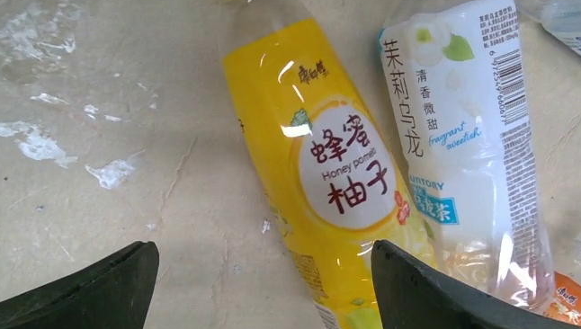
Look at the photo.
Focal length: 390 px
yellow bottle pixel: (x=327, y=181)
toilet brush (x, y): no toilet brush visible
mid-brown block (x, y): not in frame
